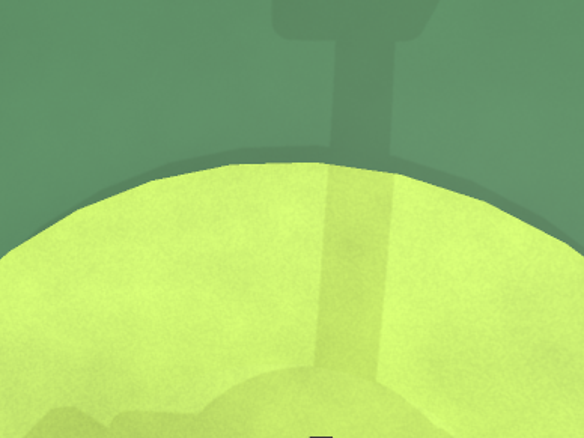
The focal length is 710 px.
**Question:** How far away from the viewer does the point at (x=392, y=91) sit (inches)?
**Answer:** About 7.3 inches.

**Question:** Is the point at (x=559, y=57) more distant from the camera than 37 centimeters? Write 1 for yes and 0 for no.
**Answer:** 0

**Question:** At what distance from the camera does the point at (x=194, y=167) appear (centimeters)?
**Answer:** About 18.4 centimeters.

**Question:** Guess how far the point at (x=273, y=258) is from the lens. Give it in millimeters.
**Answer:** About 168 millimeters.

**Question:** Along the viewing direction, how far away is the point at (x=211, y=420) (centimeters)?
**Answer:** About 17.3 centimeters.

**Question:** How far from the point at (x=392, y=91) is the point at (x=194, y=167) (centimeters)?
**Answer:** About 5.4 centimeters.

